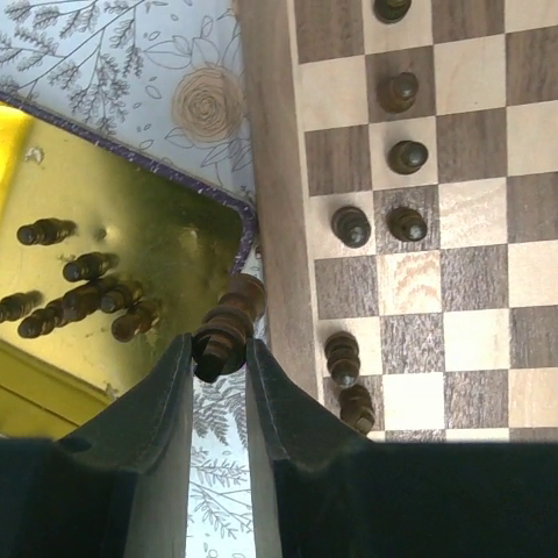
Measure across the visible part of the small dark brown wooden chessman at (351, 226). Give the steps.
True size ~ 2.0 cm
Edges: (336, 210), (366, 241)
Size in pixels = sqrt((366 - 336)**2 + (241 - 210)**2) = 43 px
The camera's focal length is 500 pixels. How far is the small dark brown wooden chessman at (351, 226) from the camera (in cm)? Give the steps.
Depth = focal length * true size / size in pixels = 500 * 2.0 / 43 = 23.3 cm
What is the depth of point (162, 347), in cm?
29.2
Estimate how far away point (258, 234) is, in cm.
25.4
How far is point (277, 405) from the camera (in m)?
0.092
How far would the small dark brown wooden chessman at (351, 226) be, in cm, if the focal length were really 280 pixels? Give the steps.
Depth = focal length * true size / size in pixels = 280 * 2.0 / 43 = 13.0 cm
